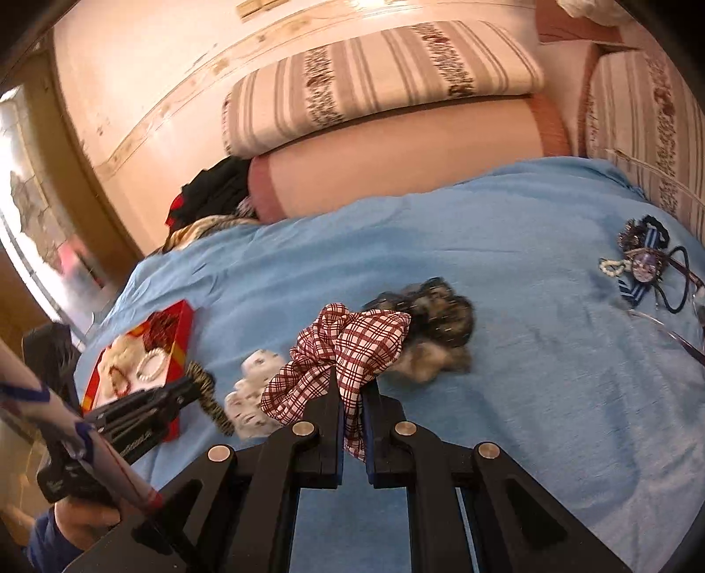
### From the camera, how far is pixel [182, 188]?
81.2 cm

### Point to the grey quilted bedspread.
not visible

### At which pixel can you see a red-and-white checked scrunchie, and how far away, in cm?
[344, 352], 11.2 cm

### Point to a dark grey patterned scrunchie, then give the depth in cm.
[434, 326], 20.6 cm

